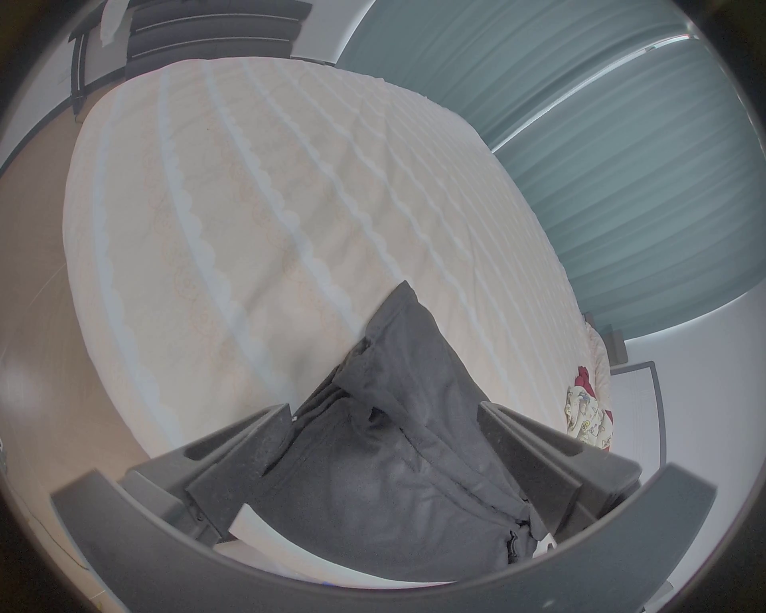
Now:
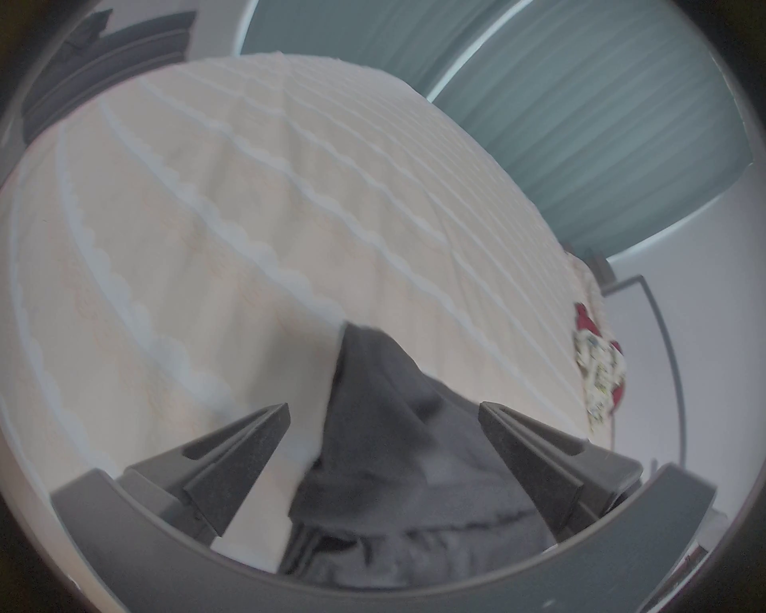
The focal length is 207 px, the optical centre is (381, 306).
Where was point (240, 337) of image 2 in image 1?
[343, 253]
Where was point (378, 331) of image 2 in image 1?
[415, 288]
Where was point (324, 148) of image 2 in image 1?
[407, 172]
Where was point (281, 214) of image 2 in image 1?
[377, 203]
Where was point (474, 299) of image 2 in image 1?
[483, 305]
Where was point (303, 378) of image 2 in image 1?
[369, 290]
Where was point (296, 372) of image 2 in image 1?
[366, 285]
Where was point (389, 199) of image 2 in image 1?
[441, 219]
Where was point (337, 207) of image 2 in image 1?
[408, 212]
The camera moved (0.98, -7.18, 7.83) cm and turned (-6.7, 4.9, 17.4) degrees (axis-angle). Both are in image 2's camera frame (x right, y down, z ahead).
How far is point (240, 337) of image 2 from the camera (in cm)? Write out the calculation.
Same point in image 1: (343, 253)
Lens distortion: too large to triangulate
Depth by eye ≈ 10.0 cm
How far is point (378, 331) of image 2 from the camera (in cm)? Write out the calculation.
Same point in image 1: (415, 288)
Lens distortion: small
Corrected for the turn = (415, 288) rotated by (6.7, -4.9, -17.4) degrees = (387, 257)
Parallax in y = 257 - 331 = -74 px
Pixels from centre = 257 - 306 = -49 px
Depth = (focal length * move down - pixels from centre * move ahead) / parallax = (207 * (-7.18) - (-49) * 7.83) / (-74) = (-1486.26 - (-383.67)) / (-74) = -1102.59 / (-74) = 14.9 cm
